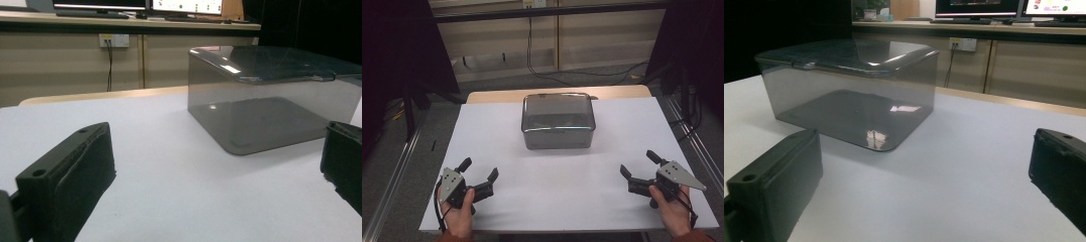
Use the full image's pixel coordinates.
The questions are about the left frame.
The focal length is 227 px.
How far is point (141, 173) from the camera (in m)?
0.245
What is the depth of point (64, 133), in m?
0.307
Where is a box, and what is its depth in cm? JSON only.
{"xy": [272, 96], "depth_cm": 25.8}
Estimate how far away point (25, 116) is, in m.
0.343
